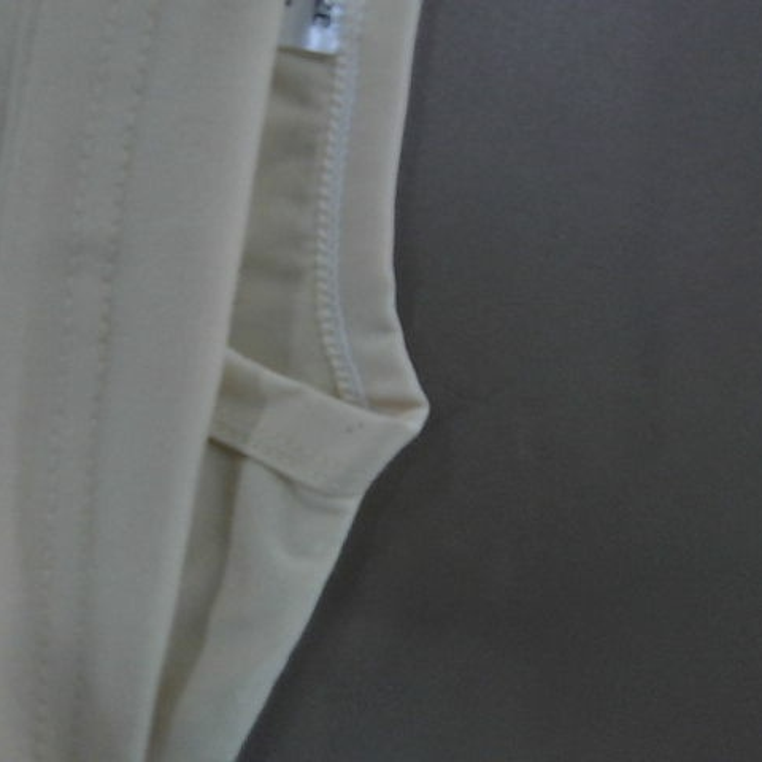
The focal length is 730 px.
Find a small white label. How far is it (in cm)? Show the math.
Location: (316, 24)
Endpoints: (283, 26), (340, 26)
Size in the image = 340 - 283 = 57 px
Real size ≈ 1.1 cm
Distance from the camera = focal length × real size / size in the image = 730 × 1.1 / 57 = 14.1 cm
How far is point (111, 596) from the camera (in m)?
0.138
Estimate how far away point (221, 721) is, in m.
0.146
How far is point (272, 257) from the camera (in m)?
0.149
